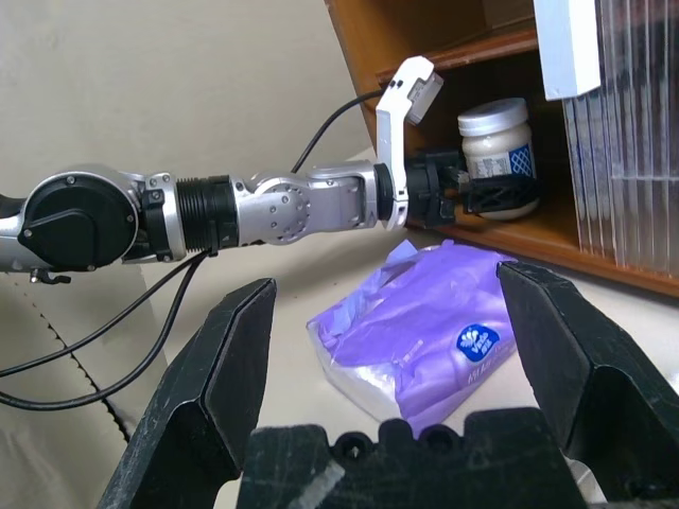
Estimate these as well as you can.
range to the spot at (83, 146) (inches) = 34
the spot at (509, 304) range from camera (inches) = 4
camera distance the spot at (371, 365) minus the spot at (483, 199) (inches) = -5
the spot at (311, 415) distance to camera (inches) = 10
